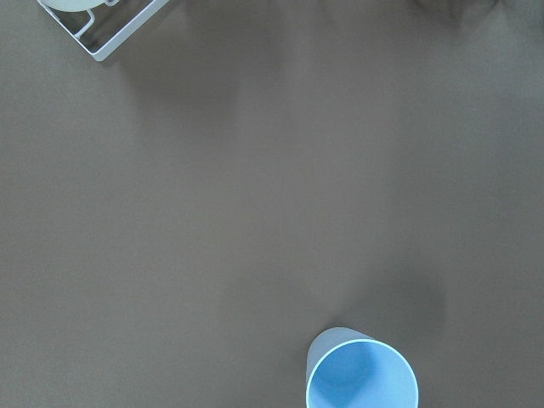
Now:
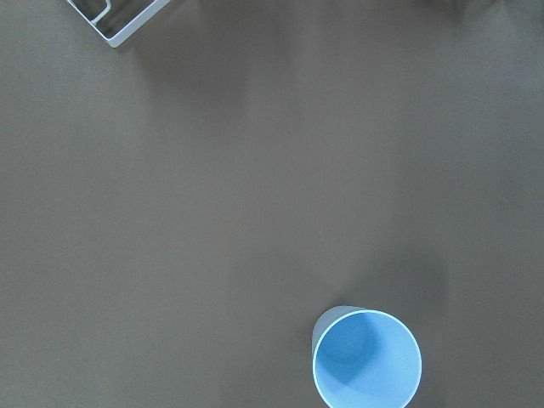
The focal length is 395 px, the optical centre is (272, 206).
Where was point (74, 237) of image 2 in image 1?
[60, 259]
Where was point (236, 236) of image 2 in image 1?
[227, 256]
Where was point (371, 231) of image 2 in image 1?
[367, 249]
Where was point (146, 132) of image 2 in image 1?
[133, 148]
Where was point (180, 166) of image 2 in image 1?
[169, 183]
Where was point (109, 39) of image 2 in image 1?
[93, 53]
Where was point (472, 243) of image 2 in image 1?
[471, 260]
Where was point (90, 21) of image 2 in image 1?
[73, 35]
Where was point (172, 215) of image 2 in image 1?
[161, 234]
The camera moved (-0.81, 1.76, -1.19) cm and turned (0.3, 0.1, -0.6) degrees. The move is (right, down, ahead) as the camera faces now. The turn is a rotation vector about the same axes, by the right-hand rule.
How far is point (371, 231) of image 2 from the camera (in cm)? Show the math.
Same point in image 1: (367, 249)
Lens distortion: small
With the camera's turn undone = (367, 249) rotated by (-0.3, -0.1, 0.6) degrees = (366, 252)
Parallax in y = 252 - 231 = 21 px
Pixels from centre = 252 - 206 = 46 px
Depth = (focal length · move down - pixels from centre · move ahead) / parallax = (395 · 1.76 - 46 · (-1.19)) / 21 = (695.2 - (-54.74)) / 21 = 749.94 / 21 = 35.7 cm
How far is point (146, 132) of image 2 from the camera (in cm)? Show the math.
Same point in image 1: (133, 148)
Lens distortion: small
With the camera's turn undone = (133, 148) rotated by (-0.3, -0.1, 0.6) degrees = (133, 149)
Parallax in y = 149 - 132 = 17 px
Pixels from centre = 149 - 206 = -57 px
Depth = (focal length · move down - pixels from centre · move ahead) / parallax = (395 · 1.76 - (-57) · (-1.19)) / 17 = (695.2 - 67.83) / 17 = 627.37 / 17 = 36.9 cm
